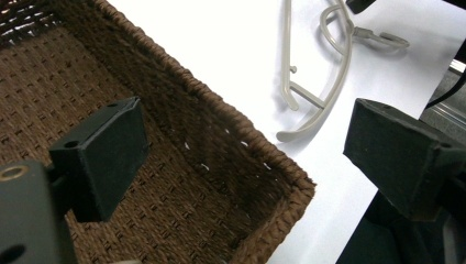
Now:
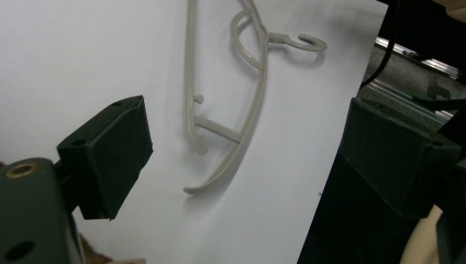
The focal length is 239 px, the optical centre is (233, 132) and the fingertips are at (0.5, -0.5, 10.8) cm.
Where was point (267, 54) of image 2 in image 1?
[351, 44]
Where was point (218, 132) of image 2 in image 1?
[307, 97]
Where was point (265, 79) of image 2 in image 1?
[348, 63]
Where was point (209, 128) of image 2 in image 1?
[300, 92]
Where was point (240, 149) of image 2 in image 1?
[324, 113]
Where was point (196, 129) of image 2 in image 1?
[290, 91]
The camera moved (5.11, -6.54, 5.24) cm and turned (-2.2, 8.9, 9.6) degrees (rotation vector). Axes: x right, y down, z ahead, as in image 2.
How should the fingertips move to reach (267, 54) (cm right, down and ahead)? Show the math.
Match in image 1: (351, 44)
Lens distortion: small
Without the rotation = (351, 44) rotated by (2.2, -8.9, -9.6) degrees = (293, 24)
Shift in y = 24 − 54 = -30 px
Pixels from centre = 24 − 132 = -108 px
Depth = (focal length × move down − pixels from centre × move ahead) / shift = (239 × (-6.54) − (-108) × 5.24) / (-30) = (-1563.06 − (-565.92)) / (-30) = -997.14 / (-30) = 33.2 cm
Right of the camera = (x − centre x) × depth / focal length = (267 − 233) × 33.2 / 239 = 4.7 cm
Down from the camera = (y − centre y) × depth / focal length = (54 − 132) × 33.2 / 239 = -10.8 cm
From the fingertips = (right, down, depth) − fingertips = (4.7, -10.8, 33.2) − (0.5, -0.5, 10.8) = (4.2, -10.3, 22.4) cm
Would closing now pinch that exact spot? no
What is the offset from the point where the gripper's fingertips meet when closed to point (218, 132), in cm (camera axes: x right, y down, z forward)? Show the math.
Match in image 1: (307, 97)
Lens distortion: small
Without the rotation = (307, 97) rotated by (2.2, -8.9, -9.6) degrees = (261, 80)
Shift in y = 80 − 132 = -52 px
Pixels from centre = 80 − 132 = -52 px
Depth = (focal length × move down − pixels from centre × move ahead) / shift = (239 × (-6.54) − (-52) × 5.24) / (-52) = (-1563.06 − (-272.48)) / (-52) = -1290.58 / (-52) = 24.8 cm
Right of the camera = (x − centre x) × depth / focal length = (218 − 233) × 24.8 / 239 = -1.6 cm
Down from the camera = (y − centre y) × depth / focal length = (132 − 132) × 24.8 / 239 = 0.0 cm
From the fingertips = (right, down, depth) − fingertips = (-1.6, 0.0, 24.8) − (0.5, -0.5, 10.8) = (-2.1, 0.5, 14.0) cm
Would closing now pinch that exact spot? no
